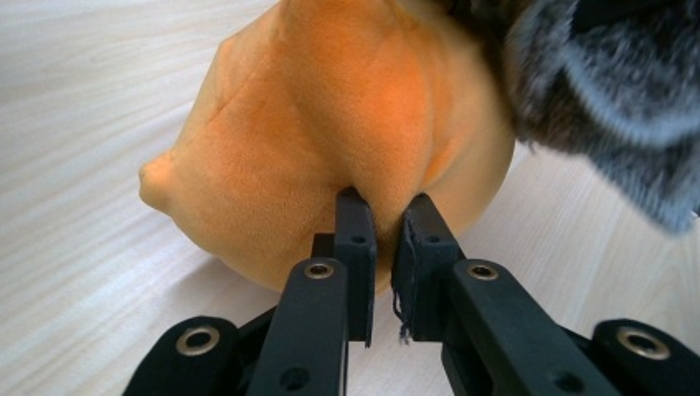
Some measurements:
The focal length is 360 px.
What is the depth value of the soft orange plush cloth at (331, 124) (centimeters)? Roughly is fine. ~9 centimeters
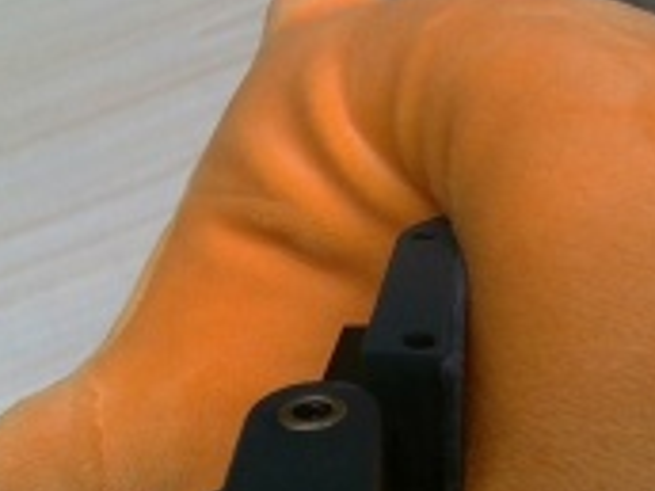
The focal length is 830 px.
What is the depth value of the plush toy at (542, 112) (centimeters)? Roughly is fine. ~10 centimeters
